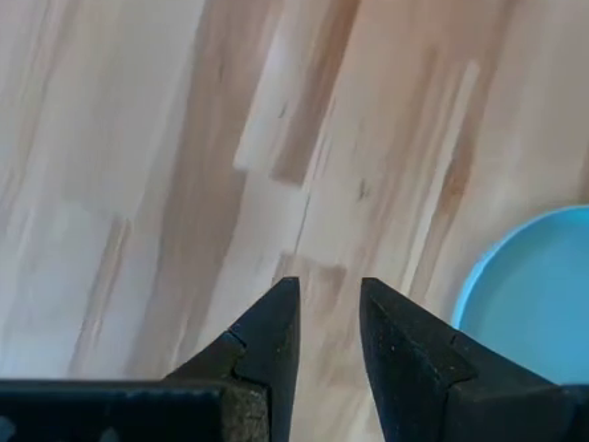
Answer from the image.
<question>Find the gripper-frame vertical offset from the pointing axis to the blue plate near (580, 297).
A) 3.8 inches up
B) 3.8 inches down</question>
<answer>B</answer>
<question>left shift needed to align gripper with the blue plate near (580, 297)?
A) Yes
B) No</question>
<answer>B</answer>
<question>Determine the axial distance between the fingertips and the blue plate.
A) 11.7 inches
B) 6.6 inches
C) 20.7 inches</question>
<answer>B</answer>
